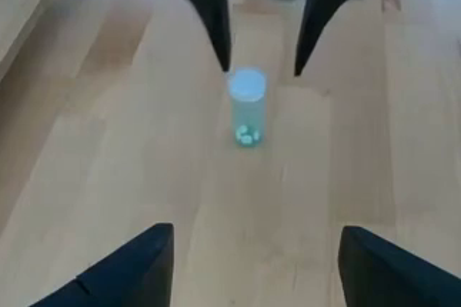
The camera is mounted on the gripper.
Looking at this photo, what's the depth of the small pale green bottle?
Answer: Approx. 13.1 inches
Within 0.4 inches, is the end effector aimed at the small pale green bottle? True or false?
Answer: False
